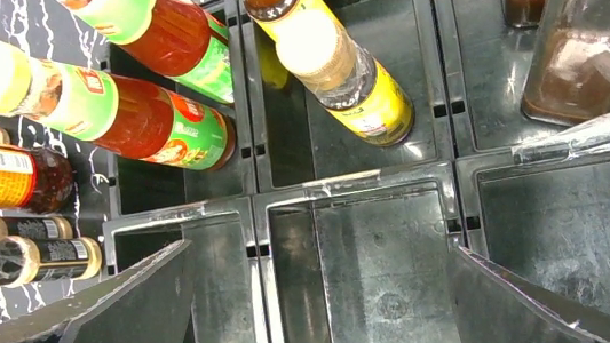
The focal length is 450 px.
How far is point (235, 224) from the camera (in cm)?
36.8
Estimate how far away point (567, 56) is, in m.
0.21
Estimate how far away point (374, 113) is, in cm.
25.6
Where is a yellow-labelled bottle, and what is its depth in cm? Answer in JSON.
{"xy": [348, 81], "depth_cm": 21.4}
